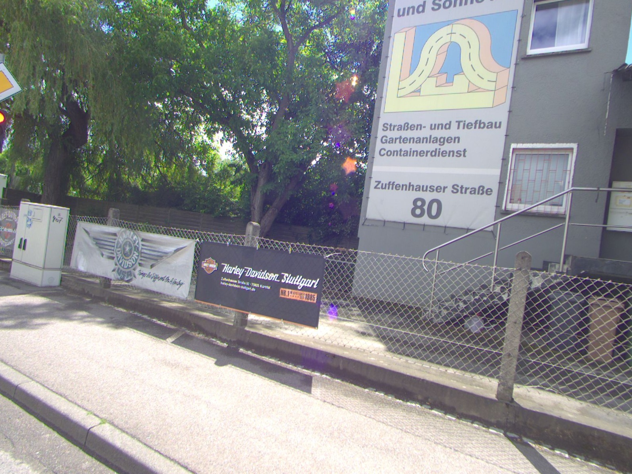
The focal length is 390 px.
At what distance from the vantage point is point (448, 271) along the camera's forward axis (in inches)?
343

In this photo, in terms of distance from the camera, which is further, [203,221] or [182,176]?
[182,176]

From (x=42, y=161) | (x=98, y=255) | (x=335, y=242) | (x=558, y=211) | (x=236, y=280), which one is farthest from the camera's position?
(x=42, y=161)

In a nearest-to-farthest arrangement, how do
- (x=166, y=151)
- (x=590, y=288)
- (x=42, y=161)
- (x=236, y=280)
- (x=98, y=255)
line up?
(x=236, y=280) < (x=98, y=255) < (x=590, y=288) < (x=42, y=161) < (x=166, y=151)

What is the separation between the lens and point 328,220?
17.0 metres

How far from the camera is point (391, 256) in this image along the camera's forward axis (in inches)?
371

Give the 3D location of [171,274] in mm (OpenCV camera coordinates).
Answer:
(-2067, 522, 5626)

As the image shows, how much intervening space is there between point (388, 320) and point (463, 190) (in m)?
3.51

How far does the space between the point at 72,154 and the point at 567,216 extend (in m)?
21.2

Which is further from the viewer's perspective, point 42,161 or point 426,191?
point 42,161

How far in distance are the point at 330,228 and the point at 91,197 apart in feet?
43.6

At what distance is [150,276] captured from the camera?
19.2 feet

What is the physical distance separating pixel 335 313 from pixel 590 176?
5.58m

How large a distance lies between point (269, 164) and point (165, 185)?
28.2 feet

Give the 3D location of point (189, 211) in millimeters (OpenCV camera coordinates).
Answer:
(-6624, -1248, 20624)

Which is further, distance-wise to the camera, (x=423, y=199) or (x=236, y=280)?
(x=423, y=199)

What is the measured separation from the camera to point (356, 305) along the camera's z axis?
843 centimetres

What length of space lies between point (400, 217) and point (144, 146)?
469 inches

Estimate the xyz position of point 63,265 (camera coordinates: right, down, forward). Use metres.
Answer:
(-4.47, 0.49, 7.01)

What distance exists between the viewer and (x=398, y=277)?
30.4 ft

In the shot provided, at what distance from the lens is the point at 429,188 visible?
9.08 meters

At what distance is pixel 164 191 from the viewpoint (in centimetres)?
2204

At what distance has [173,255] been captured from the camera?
5582 mm
